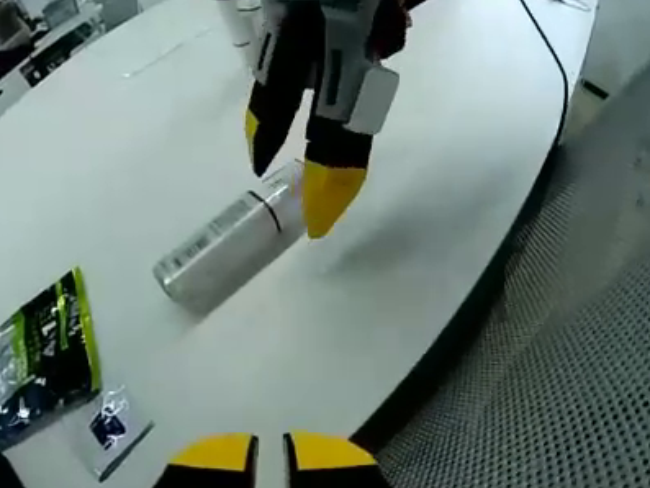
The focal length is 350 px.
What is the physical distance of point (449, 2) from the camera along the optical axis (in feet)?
1.622

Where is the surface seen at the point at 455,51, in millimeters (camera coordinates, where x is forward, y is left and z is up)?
(365, -172, 242)

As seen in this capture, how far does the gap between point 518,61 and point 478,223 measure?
0.985ft

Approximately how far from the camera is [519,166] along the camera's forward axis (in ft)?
0.810

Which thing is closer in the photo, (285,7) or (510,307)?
(285,7)

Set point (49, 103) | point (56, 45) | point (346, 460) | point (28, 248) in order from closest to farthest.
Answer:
point (346, 460)
point (28, 248)
point (49, 103)
point (56, 45)

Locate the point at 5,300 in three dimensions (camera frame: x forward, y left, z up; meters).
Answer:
(0.231, 0.316, -0.049)

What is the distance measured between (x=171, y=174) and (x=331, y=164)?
184mm

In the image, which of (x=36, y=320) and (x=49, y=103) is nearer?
(x=36, y=320)

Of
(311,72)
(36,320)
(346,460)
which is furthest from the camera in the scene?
(36,320)

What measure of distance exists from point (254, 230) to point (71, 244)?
0.195 meters

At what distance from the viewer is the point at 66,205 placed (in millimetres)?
291

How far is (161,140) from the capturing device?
321 mm

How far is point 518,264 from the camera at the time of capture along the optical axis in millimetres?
206

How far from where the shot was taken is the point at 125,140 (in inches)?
13.33

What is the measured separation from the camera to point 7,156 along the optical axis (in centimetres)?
42.6

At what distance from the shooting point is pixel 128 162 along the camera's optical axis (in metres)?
0.310

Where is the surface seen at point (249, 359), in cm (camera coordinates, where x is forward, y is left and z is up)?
(18.5, 4.2, -6.5)

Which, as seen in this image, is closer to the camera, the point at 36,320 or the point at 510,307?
the point at 510,307

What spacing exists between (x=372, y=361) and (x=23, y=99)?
1.098 metres

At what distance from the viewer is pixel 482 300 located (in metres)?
0.199

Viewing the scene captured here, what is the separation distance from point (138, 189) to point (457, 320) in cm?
28.1

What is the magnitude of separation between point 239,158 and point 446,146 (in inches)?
6.78
